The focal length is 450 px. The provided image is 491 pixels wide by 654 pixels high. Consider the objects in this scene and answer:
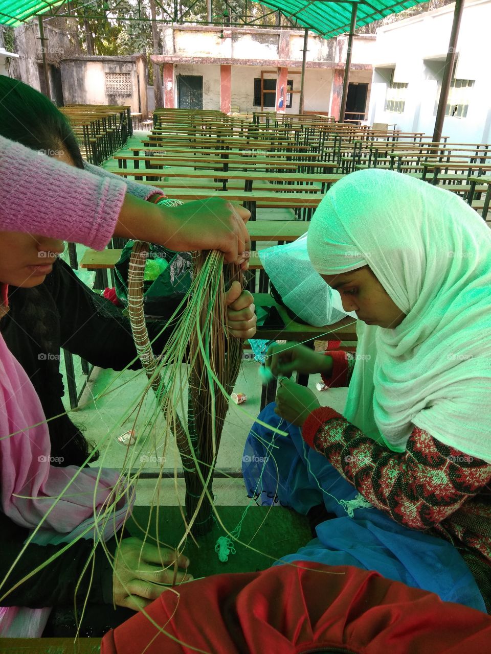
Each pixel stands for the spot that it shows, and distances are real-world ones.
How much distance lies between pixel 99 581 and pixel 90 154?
8054 millimetres

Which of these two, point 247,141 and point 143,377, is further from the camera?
point 247,141

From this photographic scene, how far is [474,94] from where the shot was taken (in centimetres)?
980

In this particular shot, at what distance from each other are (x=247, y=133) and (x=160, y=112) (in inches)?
189

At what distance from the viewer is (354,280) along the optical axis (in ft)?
3.35

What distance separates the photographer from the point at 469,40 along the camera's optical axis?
974 centimetres

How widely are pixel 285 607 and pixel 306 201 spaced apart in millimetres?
3586

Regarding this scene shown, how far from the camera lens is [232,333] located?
938mm

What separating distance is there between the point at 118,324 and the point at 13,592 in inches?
26.9

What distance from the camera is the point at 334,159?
8.35 m

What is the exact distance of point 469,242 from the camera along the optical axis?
93 centimetres

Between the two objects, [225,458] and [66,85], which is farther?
[66,85]

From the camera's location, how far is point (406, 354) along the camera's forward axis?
108 cm

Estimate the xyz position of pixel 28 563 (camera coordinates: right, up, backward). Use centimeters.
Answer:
(-40, -44, -82)

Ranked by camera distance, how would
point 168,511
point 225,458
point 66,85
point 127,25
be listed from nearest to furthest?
1. point 168,511
2. point 225,458
3. point 66,85
4. point 127,25

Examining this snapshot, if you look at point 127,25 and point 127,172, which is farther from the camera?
point 127,25

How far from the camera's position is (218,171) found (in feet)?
16.6

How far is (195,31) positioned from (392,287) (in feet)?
66.3

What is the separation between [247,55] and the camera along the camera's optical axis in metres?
17.9

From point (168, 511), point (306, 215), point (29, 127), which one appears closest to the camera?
point (29, 127)

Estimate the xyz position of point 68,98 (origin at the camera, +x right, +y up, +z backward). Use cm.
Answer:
(-795, 1025, -2005)

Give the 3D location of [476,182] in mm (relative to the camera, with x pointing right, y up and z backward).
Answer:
(2574, 1613, -4969)

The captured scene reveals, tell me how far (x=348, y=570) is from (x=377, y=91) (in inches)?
714
